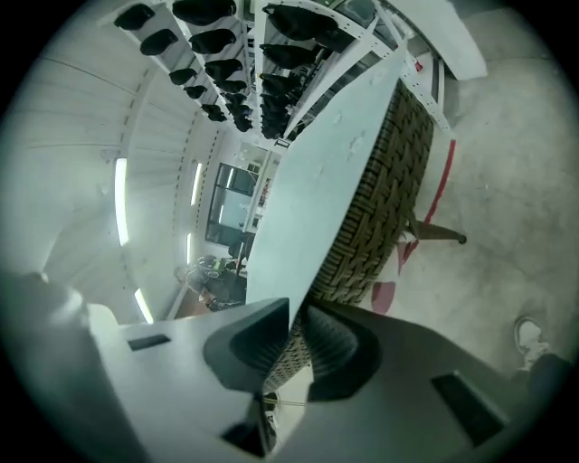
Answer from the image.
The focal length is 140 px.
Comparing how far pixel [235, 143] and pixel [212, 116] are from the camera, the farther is pixel [235, 143].
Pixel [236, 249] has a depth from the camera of 10.9ft.
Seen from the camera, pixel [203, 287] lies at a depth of 5.1ft.
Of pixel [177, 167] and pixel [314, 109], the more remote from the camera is pixel [177, 167].
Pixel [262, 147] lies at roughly 14.3ft from the camera.
